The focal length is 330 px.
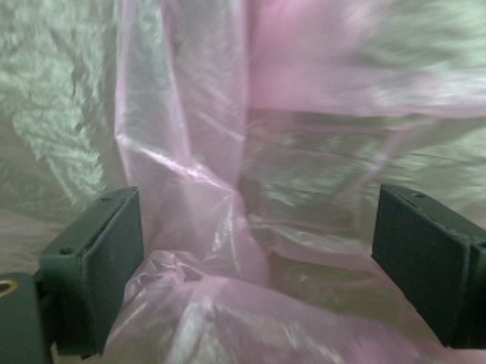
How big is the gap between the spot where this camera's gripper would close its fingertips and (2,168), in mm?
204

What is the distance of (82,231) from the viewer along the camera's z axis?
7.1 centimetres

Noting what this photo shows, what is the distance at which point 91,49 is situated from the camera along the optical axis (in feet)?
0.780

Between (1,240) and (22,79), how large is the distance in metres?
0.114

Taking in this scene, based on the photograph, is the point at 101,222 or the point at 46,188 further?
the point at 46,188

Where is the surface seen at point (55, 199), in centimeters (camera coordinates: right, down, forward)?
(-13.1, 1.2, 22.5)

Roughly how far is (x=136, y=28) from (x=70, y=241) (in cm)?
21.8

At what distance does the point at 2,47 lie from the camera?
0.747 ft

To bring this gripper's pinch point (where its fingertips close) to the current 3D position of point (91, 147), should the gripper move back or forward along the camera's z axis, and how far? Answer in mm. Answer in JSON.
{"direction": "forward", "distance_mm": 119}

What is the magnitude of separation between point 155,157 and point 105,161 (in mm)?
36

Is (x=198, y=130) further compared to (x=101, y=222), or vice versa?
(x=198, y=130)

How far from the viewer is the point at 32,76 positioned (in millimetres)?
230

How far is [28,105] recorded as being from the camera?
0.229 metres

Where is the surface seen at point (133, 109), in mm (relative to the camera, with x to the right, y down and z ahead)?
(-81, -53, 239)

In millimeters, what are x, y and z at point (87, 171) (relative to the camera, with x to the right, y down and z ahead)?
(-110, -7, 229)

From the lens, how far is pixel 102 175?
23.1cm

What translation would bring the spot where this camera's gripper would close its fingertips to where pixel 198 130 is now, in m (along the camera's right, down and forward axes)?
(-0.038, -0.044, 0.130)

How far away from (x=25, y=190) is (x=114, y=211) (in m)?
0.188

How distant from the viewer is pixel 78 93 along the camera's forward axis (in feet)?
0.767

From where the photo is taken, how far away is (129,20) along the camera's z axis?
0.239m

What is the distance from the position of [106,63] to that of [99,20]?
0.034 metres

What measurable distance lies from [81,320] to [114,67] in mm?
216

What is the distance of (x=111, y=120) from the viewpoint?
9.30 inches
